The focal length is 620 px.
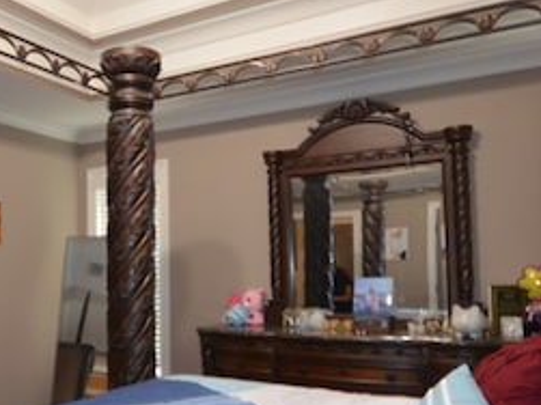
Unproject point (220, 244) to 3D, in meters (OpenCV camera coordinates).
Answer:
(-0.38, 0.30, 4.44)

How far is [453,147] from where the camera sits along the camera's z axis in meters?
3.87

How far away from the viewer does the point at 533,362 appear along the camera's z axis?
1346mm

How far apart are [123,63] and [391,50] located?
1228 mm

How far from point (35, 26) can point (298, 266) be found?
2.21 m

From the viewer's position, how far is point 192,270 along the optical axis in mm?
4508

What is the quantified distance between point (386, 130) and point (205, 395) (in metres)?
2.37

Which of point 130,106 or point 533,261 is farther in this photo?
point 533,261

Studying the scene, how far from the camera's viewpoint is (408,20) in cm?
341

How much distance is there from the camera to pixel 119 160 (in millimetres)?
2520

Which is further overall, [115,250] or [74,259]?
[74,259]

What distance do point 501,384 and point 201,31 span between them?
2943mm

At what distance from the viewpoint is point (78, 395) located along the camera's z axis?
4.26m

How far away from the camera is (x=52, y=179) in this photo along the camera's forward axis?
4678 mm

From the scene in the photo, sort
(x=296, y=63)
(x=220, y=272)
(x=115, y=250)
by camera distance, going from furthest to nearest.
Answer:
(x=220, y=272), (x=296, y=63), (x=115, y=250)

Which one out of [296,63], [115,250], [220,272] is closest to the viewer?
[115,250]

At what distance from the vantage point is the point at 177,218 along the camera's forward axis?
4.58 m

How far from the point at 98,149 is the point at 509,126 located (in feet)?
9.43

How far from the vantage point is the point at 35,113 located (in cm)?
432

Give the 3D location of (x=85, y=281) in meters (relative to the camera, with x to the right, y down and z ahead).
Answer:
(-1.39, 0.59, 4.46)

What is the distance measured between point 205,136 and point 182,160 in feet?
0.81

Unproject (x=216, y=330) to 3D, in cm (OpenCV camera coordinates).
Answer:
(-35, 79, 383)

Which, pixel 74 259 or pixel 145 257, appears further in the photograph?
pixel 74 259
